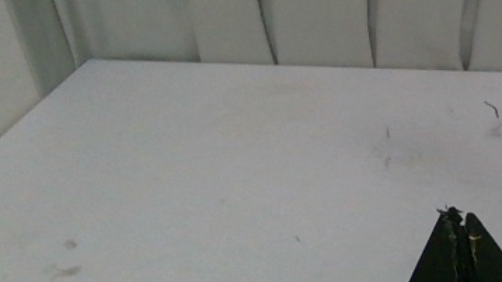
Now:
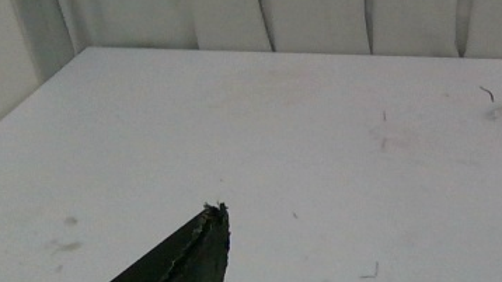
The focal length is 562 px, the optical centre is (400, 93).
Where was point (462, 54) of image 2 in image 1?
[466, 67]
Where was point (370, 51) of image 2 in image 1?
[374, 64]
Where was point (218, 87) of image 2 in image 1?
[219, 102]
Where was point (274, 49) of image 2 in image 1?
[276, 62]
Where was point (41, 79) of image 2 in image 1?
[41, 93]
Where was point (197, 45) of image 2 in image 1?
[198, 58]
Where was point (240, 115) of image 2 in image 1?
[242, 131]
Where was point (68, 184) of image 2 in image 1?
[67, 204]
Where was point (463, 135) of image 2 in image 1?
[467, 152]
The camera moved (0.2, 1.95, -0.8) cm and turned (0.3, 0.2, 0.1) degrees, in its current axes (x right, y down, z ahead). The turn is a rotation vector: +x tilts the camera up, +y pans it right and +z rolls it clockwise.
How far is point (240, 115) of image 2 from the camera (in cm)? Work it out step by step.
In image 1: (242, 131)
Lens distortion: small
Corrected for the turn = (242, 131) rotated by (-0.3, -0.2, -0.1) degrees = (240, 134)
Parallax in y = 134 - 115 = 19 px
Pixels from centre = 134 - 93 = 41 px
Depth = (focal length * move down - pixels from centre * move ahead) / parallax = (562 * 1.95 - 41 * (-0.8)) / 19 = (1095.9 - (-32.8)) / 19 = 1128.7 / 19 = 59.4 cm
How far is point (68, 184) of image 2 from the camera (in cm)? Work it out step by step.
In image 1: (67, 204)
Lens distortion: small
Corrected for the turn = (67, 204) rotated by (-0.3, -0.2, -0.1) degrees = (64, 208)
Parallax in y = 208 - 184 = 24 px
Pixels from centre = 208 - 93 = 115 px
Depth = (focal length * move down - pixels from centre * move ahead) / parallax = (562 * 1.95 - 115 * (-0.8)) / 24 = (1095.9 - (-92)) / 24 = 1187.9 / 24 = 49.5 cm
